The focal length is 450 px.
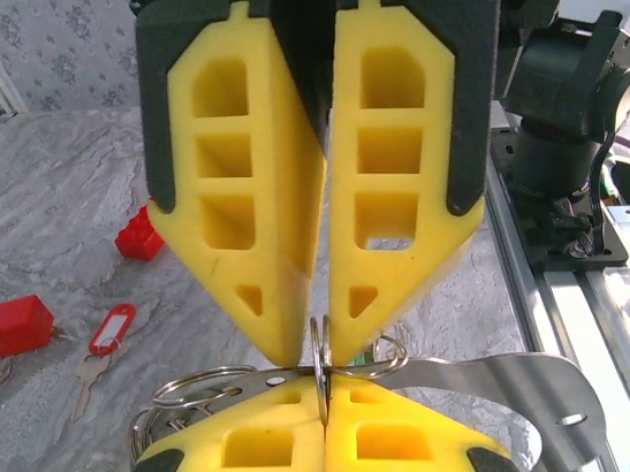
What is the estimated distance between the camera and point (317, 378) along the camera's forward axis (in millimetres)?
84

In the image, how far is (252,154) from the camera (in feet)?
0.259

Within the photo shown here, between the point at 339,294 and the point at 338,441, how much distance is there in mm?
24

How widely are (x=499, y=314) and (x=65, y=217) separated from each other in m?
0.422

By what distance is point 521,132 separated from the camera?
0.371 meters

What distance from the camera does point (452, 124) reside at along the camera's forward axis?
73mm

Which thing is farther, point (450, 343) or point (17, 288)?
point (17, 288)

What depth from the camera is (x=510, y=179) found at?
0.404 m

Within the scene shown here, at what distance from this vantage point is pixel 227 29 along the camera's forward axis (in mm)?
78

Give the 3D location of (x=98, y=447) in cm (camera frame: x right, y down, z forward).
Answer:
(-13.4, 13.1, 27.8)

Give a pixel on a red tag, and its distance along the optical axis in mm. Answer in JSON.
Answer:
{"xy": [109, 334], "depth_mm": 340}

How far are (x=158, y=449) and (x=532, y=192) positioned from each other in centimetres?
38.6

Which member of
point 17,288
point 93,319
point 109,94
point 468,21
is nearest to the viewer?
point 468,21

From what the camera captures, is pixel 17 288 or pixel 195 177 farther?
pixel 17 288

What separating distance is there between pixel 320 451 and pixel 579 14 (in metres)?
0.337

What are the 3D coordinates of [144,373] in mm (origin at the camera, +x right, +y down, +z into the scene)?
(-119, 96, 314)

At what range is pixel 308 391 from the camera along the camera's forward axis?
83 millimetres

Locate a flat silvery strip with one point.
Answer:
(494, 378)

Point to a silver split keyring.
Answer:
(318,348)

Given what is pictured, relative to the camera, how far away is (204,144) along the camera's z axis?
0.270ft
